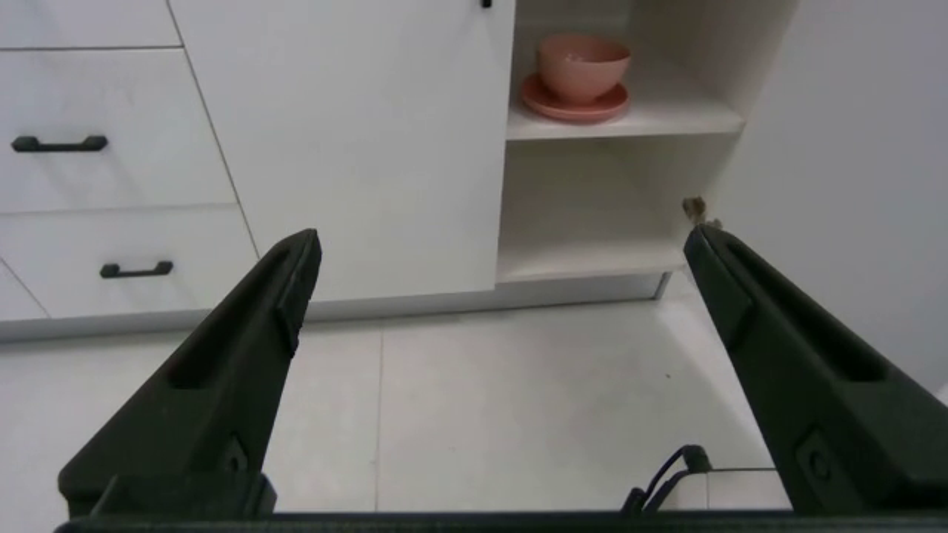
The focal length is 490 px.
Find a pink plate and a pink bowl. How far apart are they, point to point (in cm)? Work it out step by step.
Pink plate: pixel (541, 101), depth ≈ 72.6 cm
Pink bowl: pixel (573, 67), depth ≈ 69.4 cm
Offset across the image ≈ 5.7 cm
Depth offset = 72.6 - 69.4 = 3.2 cm
Straight-line distance = sqrt(offset across the image^2 + depth offset^2) = sqrt(5.7^2 + 3.2^2) = 6.5 cm
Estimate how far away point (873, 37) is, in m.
0.54
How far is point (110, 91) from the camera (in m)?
0.58
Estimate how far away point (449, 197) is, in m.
0.73
